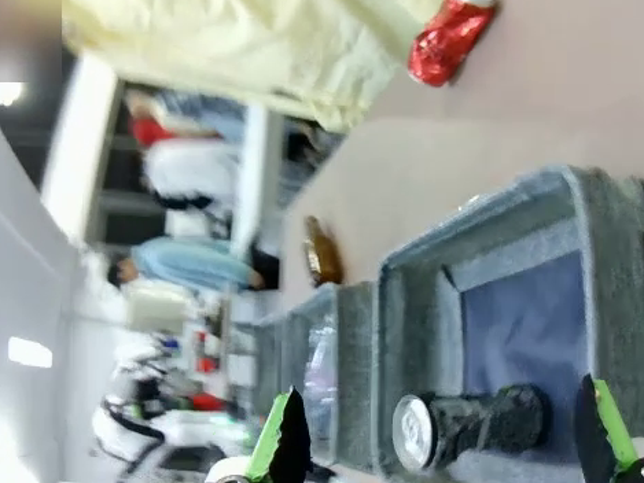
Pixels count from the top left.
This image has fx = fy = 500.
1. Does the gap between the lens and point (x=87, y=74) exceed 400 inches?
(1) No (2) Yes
(1)
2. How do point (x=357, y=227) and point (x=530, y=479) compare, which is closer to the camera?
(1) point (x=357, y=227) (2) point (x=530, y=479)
(2)
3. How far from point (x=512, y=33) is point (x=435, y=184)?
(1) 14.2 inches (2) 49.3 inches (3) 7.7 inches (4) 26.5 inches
(3)
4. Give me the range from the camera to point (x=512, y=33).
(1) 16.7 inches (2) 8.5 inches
(1)
